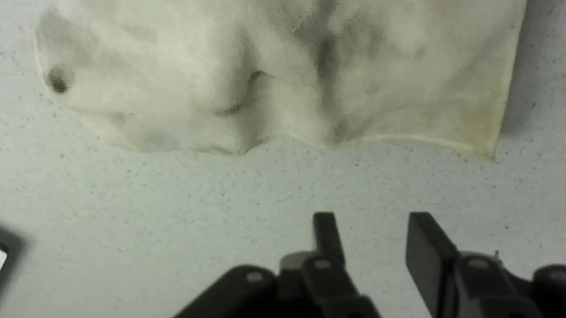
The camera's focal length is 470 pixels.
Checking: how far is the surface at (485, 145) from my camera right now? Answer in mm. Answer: 330 mm
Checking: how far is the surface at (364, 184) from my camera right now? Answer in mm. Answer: 361 mm
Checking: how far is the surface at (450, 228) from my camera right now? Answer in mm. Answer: 378 mm
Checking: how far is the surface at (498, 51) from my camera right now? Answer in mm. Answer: 289 mm
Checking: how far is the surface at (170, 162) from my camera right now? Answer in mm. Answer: 364 mm
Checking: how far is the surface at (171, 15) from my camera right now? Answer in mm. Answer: 295 mm
